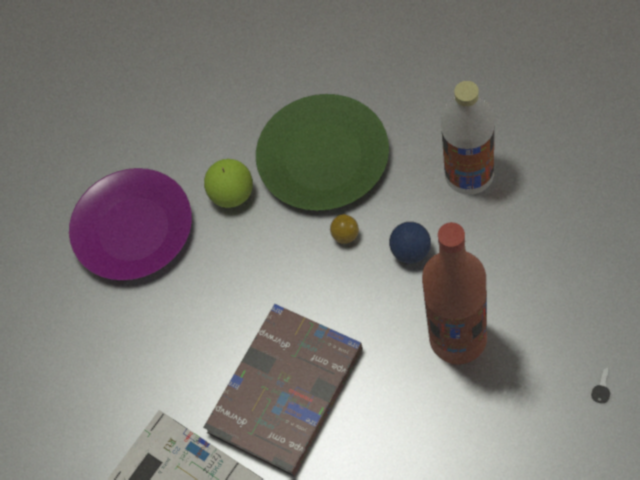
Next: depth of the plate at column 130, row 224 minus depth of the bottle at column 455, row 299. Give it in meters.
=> 0.32 m more distance.
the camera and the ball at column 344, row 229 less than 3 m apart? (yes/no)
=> Yes.
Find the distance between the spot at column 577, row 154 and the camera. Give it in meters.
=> Close to 1.74 m.
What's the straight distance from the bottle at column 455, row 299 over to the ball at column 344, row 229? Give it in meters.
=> Looks like 0.28 m.
